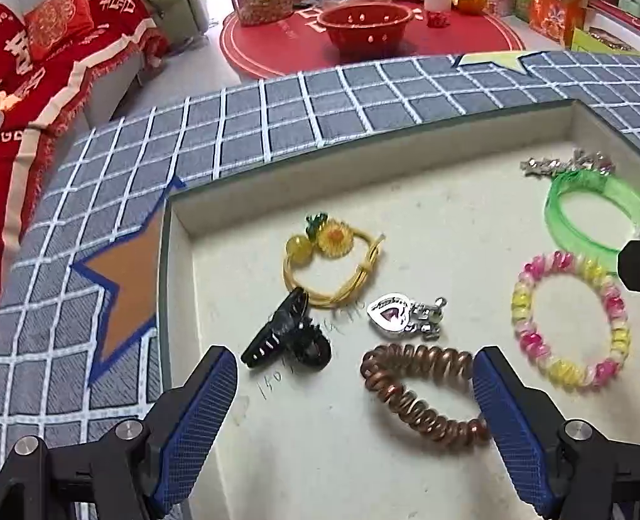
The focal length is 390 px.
- Now find how far the spot at pixel column 134, row 343 is from the spot at pixel column 213, row 9. Report lengths in inches.
- 143.6 inches
- Give me the range from the camera to the spot at pixel column 113, row 70. Report lengths in inches.
- 50.9 inches
- From the camera's viewpoint, is the spot at pixel column 384, row 34 closer in than the spot at pixel column 588, row 277?
- No
- Which is closer to the camera if you compare the spot at pixel column 134, row 343 and the spot at pixel column 361, row 107?
- The spot at pixel column 134, row 343
- Checking: how far is the spot at pixel column 588, row 277 from the spot at pixel column 545, row 477? Report lengths in inches.
- 5.6 inches
- Give the depth of the spot at pixel column 545, row 477 relative to the camera. Report lengths in inches.
- 2.3 inches
- How far away does the spot at pixel column 213, row 9 sit from the point where this was shot? Report lengths in inches.
- 113.4 inches
- The spot at pixel column 113, row 70 and the spot at pixel column 384, row 34: distance? Report lengths in inches.
- 49.7 inches
